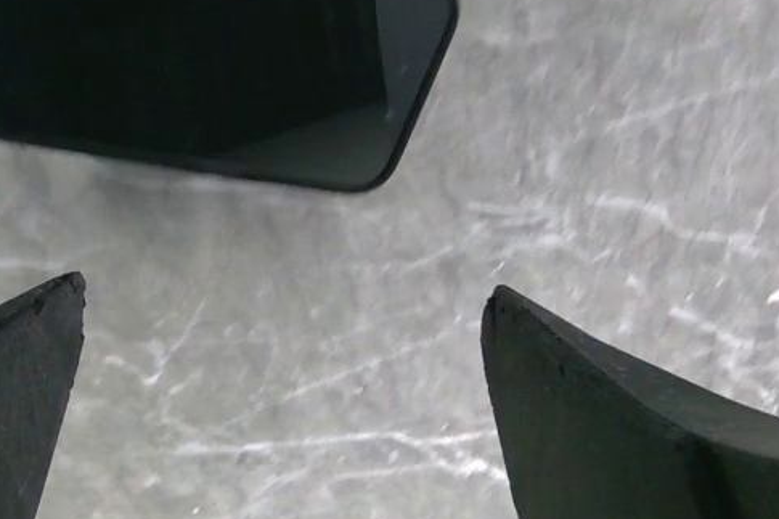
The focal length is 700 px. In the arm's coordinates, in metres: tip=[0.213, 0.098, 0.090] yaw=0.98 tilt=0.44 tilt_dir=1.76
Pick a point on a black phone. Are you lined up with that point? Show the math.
Black phone: pixel (145, 39)
Going straight down, the gripper lands at: (210, 133)
Error right in the image: about -0.016 m
Error up in the image: about 0.031 m
Image right, in the arm's axes = (cos(yaw), sin(yaw)) = (cos(0.98), sin(0.98)) = (0.557, 0.830)
Image up, in the arm's axes = (-sin(yaw), cos(yaw)) = (-0.830, 0.557)
Move = error right * image right + error up * image up = -0.016 * (0.557, 0.830) + 0.031 * (-0.830, 0.557) = (-0.035, 0.004) m
Target = tip + move = (0.213, 0.098) + (-0.035, 0.004) = (0.178, 0.102) m
Length of the move = sqrt((-0.035)^2 + 0.004^2) = 0.035 m
Lined up (within 0.02 m)? 0.035 >= 0.02, so no
